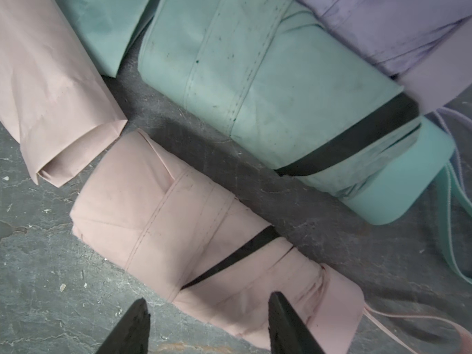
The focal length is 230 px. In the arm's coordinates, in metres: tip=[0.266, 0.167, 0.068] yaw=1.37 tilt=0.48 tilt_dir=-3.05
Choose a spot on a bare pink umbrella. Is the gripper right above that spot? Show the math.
Bare pink umbrella: at (167, 224)
Where the gripper would land: (213, 291)
Gap right in the image ≈ -0.023 m
Gap up in the image ≈ 0.033 m
Image right, in the arm's axes = (cos(yaw), sin(yaw)) = (cos(1.37), sin(1.37)) = (0.199, 0.980)
Image up, in the arm's axes = (-sin(yaw), cos(yaw)) = (-0.980, 0.199)
Move = gap right * image right + gap up * image up = -0.023 * (0.199, 0.980) + 0.033 * (-0.980, 0.199) = (-0.037, -0.016) m
New position = tip + move = (0.266, 0.167) + (-0.037, -0.016) = (0.229, 0.151) m
Length of the move = sqrt((-0.037)^2 + (-0.016)^2) = 0.040 m
Lined up (within 0.02 m)? 0.040 >= 0.02, so no
